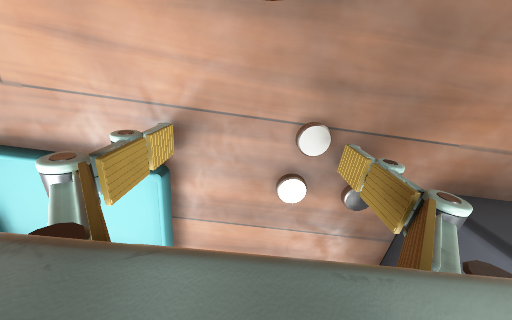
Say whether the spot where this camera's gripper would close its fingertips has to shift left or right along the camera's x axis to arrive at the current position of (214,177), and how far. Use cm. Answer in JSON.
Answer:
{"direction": "left", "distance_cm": 5.1}

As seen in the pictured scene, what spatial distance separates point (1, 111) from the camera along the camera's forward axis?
0.19 m

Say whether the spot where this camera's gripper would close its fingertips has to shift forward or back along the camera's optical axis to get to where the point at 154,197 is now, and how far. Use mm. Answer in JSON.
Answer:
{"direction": "forward", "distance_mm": 25}

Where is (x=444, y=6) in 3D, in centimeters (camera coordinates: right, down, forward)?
(15.6, -12.7, 15.7)

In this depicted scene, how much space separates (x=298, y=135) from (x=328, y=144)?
3.2 cm

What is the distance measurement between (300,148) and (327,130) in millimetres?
31

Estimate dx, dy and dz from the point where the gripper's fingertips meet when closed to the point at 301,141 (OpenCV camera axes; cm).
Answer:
(4.3, -0.7, -0.7)

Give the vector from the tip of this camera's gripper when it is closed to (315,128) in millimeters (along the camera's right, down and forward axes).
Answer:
(56, -19, -12)

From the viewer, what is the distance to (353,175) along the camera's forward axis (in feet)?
0.58

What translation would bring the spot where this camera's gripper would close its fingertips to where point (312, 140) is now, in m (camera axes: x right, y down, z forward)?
(0.054, -0.008, -0.007)

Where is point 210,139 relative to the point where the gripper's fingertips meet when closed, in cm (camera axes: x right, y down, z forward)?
(-5.2, -1.0, 0.3)

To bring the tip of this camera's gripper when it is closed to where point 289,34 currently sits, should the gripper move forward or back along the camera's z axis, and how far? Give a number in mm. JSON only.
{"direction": "back", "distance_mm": 34}

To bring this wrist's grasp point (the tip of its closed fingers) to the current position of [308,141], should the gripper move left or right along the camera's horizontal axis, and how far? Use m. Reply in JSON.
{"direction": "right", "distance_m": 0.050}

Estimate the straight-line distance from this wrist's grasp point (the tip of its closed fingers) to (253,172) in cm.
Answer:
3.3

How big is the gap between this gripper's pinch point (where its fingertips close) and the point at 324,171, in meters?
0.08

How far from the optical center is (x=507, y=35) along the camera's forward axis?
0.17 metres

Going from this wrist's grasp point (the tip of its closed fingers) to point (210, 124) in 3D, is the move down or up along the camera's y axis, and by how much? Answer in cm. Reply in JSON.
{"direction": "up", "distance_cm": 2.5}

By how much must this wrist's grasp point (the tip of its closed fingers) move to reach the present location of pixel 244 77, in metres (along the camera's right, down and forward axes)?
(-0.014, -0.066, -0.021)

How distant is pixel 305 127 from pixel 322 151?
32 millimetres

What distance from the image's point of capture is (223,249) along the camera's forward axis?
0.870 ft
